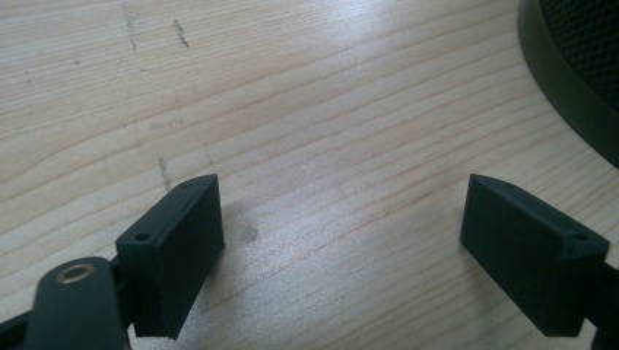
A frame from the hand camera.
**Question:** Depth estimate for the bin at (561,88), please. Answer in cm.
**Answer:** Its depth is about 13.5cm.

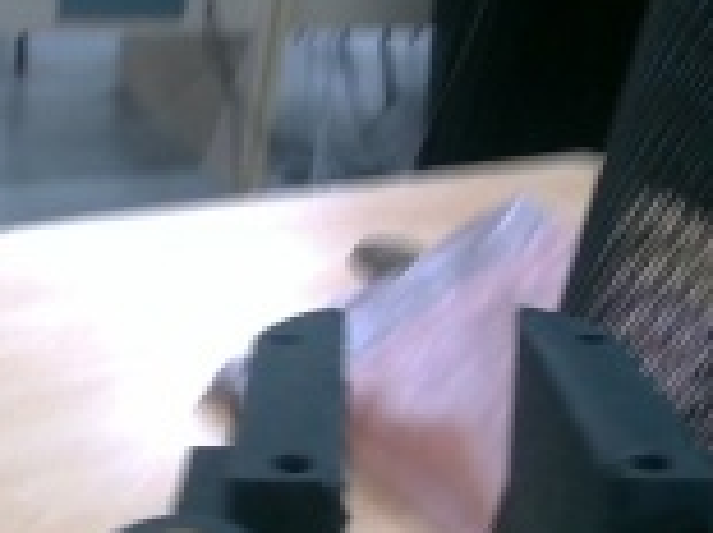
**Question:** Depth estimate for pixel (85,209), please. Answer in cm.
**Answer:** Its depth is about 172.2cm.

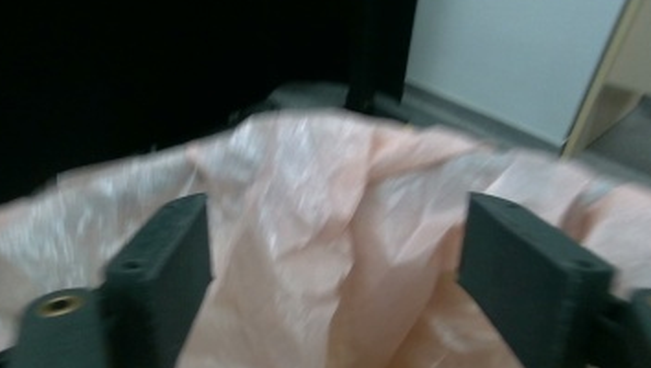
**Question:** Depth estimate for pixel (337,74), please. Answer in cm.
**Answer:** Its depth is about 170.6cm.

